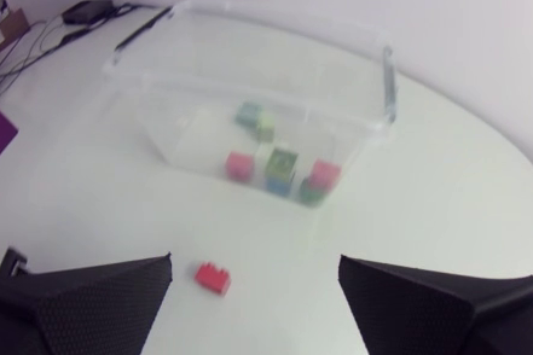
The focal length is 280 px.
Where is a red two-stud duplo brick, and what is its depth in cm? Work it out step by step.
Location: (212, 277)
Edges: (198, 269), (229, 285)
Size in the image = √((229 − 198)² + (285 − 269)²) = 35 px
Real size ≈ 3.6 cm
Depth = focal length × real size / size in the image = 280 × 3.6 / 35 = 28.8 cm
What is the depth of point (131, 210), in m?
0.34
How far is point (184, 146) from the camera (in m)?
0.31
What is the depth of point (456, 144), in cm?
41.3
